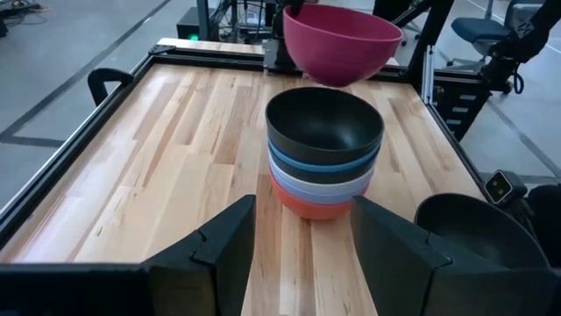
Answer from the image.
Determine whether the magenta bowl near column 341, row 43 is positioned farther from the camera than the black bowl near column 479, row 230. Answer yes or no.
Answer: no
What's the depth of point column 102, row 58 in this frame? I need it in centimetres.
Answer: 265.5 centimetres
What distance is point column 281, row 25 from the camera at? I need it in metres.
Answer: 0.676 metres
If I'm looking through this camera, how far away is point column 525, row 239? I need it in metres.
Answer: 0.355 metres
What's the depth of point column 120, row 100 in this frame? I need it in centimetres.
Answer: 62.9 centimetres
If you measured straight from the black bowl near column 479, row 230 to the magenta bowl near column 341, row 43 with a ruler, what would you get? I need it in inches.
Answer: 12.7 inches
